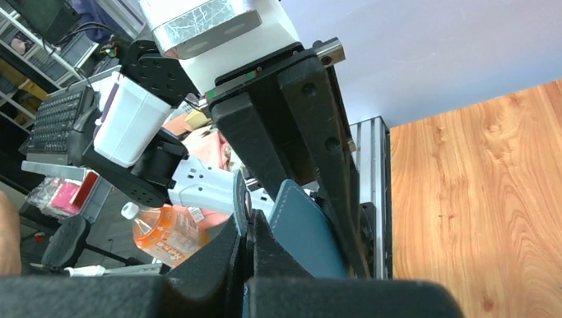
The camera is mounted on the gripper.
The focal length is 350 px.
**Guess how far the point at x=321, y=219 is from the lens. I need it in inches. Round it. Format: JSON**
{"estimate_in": 8}

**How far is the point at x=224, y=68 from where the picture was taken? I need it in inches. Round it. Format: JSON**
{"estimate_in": 7}

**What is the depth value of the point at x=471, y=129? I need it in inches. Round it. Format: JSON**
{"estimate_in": 24}

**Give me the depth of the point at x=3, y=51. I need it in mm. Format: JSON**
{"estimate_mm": 3536}

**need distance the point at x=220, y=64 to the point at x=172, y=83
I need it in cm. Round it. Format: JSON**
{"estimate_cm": 12}

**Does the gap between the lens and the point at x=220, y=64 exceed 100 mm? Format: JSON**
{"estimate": true}

